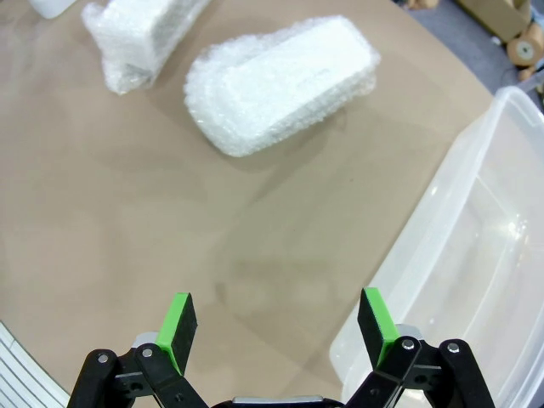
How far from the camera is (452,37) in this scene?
1497 mm

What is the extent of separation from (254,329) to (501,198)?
32.8cm

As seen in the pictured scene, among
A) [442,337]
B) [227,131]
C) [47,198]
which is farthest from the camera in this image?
[442,337]

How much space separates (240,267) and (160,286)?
0.071 m

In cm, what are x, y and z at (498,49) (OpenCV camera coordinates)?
(161.2, -114.2, 156.3)

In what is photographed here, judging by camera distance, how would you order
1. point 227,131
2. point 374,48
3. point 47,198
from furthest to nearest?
point 374,48 → point 47,198 → point 227,131

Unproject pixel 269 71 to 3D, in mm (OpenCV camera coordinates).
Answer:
(-2, -94, 196)

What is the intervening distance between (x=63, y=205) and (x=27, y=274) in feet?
0.256

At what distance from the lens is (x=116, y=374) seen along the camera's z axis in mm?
83

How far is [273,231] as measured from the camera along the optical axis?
26.4cm

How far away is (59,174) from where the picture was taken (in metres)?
0.240

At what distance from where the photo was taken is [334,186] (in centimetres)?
27.9

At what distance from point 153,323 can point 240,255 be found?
0.315 ft

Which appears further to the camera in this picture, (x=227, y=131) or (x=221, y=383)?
(x=221, y=383)

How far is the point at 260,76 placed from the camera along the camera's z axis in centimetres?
19.5

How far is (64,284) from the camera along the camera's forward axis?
9.00 inches

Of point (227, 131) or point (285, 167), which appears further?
point (285, 167)

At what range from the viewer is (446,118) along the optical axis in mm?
314

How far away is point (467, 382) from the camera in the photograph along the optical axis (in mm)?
70

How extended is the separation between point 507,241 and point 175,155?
0.390m

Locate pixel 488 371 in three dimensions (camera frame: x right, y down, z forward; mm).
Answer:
(236, 177, 245)

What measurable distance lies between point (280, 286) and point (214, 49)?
0.197 meters

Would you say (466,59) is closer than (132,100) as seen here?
No
